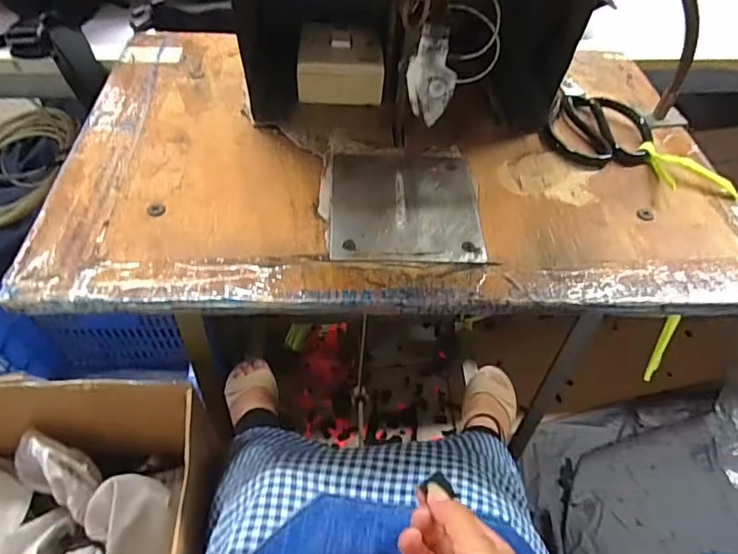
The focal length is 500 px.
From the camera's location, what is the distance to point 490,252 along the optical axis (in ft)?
1.353

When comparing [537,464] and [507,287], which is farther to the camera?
[537,464]

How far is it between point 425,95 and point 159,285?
23.1cm

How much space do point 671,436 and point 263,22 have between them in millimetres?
1133

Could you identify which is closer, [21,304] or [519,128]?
[21,304]

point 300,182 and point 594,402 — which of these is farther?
point 594,402

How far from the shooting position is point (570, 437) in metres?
1.098

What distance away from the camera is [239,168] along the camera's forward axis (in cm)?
46.2

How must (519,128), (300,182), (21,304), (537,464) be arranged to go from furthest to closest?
1. (537,464)
2. (519,128)
3. (300,182)
4. (21,304)

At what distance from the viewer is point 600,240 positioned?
1.407 ft

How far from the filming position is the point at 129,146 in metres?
0.473

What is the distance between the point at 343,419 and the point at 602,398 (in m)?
0.611

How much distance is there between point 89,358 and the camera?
1.109 m

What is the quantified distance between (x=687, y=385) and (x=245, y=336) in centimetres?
101.6

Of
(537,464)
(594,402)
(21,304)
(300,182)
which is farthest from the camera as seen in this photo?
(594,402)

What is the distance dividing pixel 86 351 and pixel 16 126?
59.0 centimetres

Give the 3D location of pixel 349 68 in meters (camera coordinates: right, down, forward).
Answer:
(-0.019, -0.212, 0.512)

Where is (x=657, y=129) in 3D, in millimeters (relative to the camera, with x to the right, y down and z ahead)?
(309, -158, 539)

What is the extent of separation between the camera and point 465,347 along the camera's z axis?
1025 millimetres

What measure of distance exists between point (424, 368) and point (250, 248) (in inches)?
33.50

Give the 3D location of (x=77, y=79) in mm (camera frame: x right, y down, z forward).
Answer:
(-351, -238, 608)

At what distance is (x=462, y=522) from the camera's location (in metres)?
0.332

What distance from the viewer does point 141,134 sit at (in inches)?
19.08
